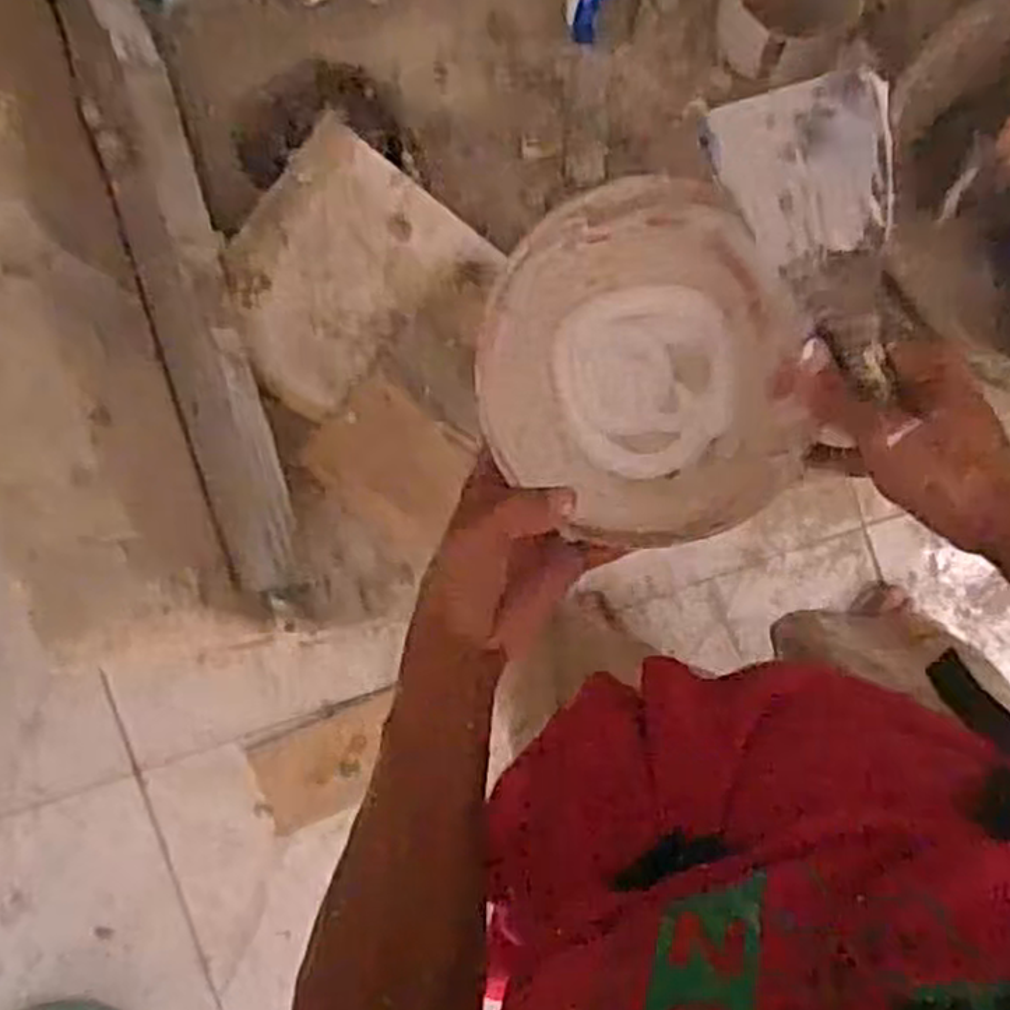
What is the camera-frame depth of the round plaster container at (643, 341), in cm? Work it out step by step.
Edges: (643, 176), (643, 551)
True size across the line of sight ≈ 21.3 cm
Size in the image = 551 - 176 = 375 px
Focal length ≈ 1030 px
Distance from the camera = focal length · true size / size in the image = 1030 · 21.3 / 375 = 58.5 cm
